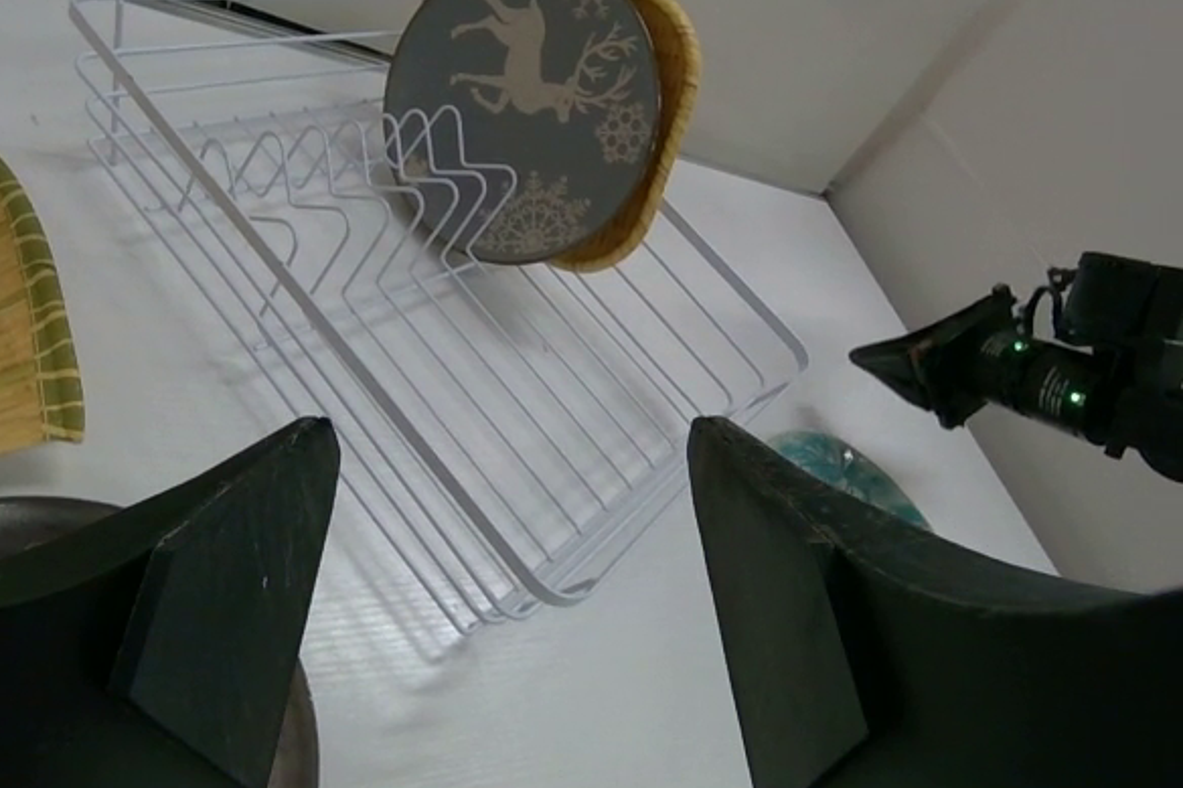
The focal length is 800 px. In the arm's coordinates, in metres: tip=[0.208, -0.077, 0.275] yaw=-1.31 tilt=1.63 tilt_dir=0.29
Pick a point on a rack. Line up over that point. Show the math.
Rack: pixel (495, 373)
Going straight down, the gripper lands at: (215, 778)
Gap right in the picture ≈ 0.118 m
Gap up in the picture ≈ 0.268 m
Picture right, in the arm's axes = (cos(yaw), sin(yaw)) = (cos(-1.31), sin(-1.31)) = (0.258, -0.966)
Picture up, in the arm's axes = (-sin(yaw), cos(yaw)) = (0.966, 0.258)
Move = gap right · picture right + gap up · picture up = 0.118 · (0.258, -0.966) + 0.268 · (0.966, 0.258) = (0.289, -0.045) m
Goal = tip + move = (0.208, -0.077) + (0.289, -0.045) = (0.497, -0.122) m
Length of the move = √(0.289² + (-0.045)²) = 0.292 m
Lined up before the move (within 0.02 m)? 0.292 ≥ 0.02, so no
